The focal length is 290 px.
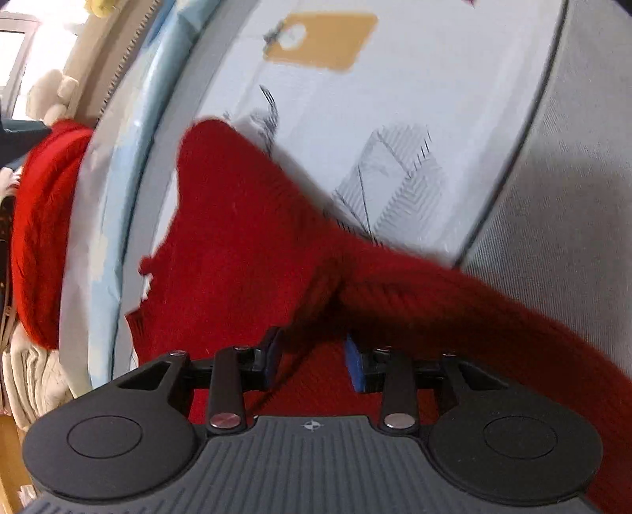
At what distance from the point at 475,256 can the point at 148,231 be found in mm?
400

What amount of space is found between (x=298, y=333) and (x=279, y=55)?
0.776 feet

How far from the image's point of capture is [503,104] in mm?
114

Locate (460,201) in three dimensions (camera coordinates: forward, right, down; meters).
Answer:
(0.133, 0.074, -0.032)

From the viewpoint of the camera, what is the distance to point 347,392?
0.15 metres

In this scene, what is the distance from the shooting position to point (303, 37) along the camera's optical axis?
0.20 m

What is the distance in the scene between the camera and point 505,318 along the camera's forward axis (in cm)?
10.3

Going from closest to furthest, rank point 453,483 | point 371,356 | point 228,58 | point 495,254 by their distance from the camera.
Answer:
point 453,483 → point 371,356 → point 495,254 → point 228,58

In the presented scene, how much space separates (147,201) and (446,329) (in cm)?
41.9

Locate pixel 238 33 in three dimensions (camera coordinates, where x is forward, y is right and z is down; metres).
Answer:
(0.264, -0.090, -0.277)

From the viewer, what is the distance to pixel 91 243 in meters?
0.53

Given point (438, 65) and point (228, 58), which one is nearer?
point (438, 65)

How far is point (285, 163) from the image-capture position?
204 millimetres

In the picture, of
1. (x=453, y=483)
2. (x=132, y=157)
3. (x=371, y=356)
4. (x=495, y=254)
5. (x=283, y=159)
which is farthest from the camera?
(x=132, y=157)

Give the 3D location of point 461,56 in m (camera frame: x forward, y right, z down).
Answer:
(0.125, 0.087, -0.122)

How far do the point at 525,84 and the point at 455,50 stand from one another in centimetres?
4.8

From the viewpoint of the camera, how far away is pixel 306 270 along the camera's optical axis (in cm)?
15.2

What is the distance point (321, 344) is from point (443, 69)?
0.17m

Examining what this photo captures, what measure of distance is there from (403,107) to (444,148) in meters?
0.04

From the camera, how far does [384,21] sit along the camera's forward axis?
154 millimetres

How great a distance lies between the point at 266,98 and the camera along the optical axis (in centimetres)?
22.4

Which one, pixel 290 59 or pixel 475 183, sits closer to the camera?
pixel 475 183
